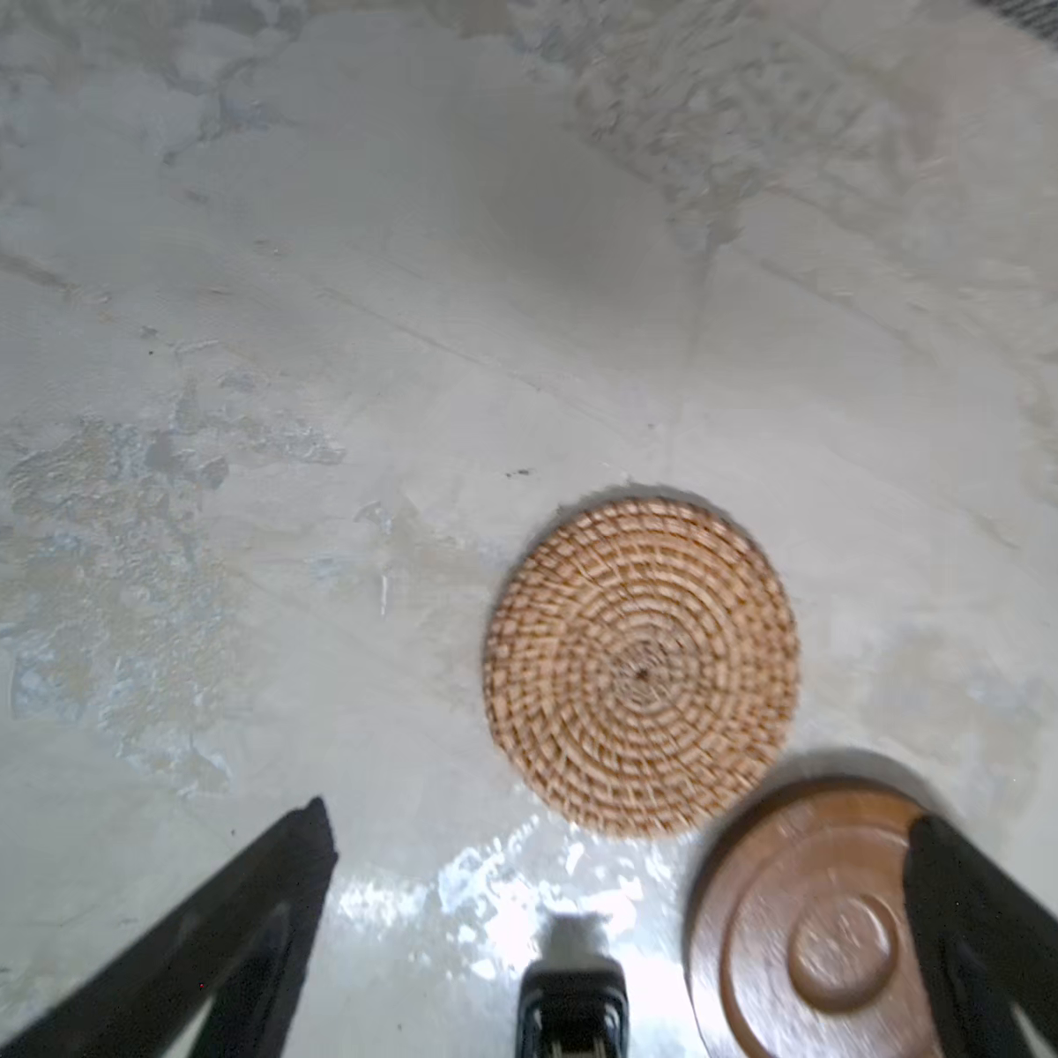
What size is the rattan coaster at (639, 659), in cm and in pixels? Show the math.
True size ≈ 10.7 cm
Edge pixels: (640, 500), (640, 836)
Size in pixels = 836 - 500 = 336 px
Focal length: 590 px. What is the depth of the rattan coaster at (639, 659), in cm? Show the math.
Depth = focal length * true size / size in pixels = 590 * 10.7 / 336 = 18.8 cm
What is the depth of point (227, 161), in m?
0.19
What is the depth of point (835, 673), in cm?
21.0
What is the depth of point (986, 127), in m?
0.21
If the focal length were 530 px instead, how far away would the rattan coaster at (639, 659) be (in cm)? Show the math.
Depth = focal length * true size / size in pixels = 530 * 10.7 / 336 = 16.9 cm
